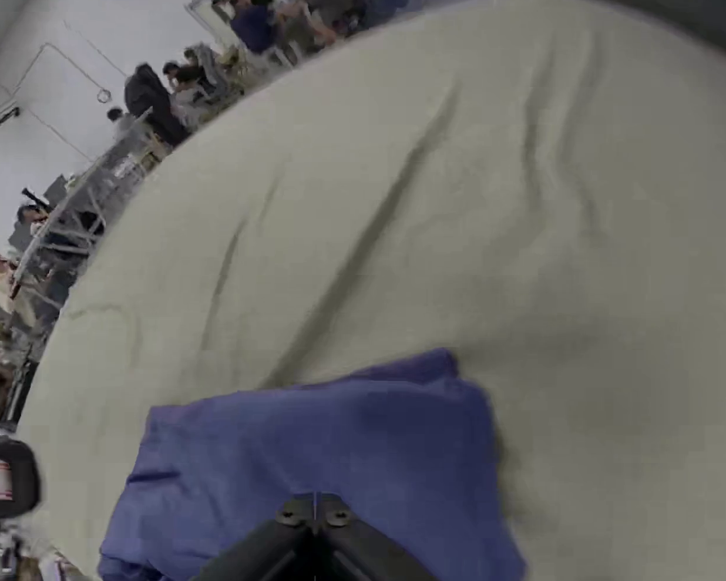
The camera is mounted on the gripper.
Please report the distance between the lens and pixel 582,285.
around 18.1 cm
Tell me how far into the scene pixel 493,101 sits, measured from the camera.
around 35.1 cm
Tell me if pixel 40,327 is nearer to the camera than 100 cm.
no
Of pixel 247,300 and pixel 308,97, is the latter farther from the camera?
yes
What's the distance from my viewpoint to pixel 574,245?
around 20.0 cm
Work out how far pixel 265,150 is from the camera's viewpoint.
around 57.5 cm
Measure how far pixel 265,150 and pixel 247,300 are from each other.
around 38.2 cm
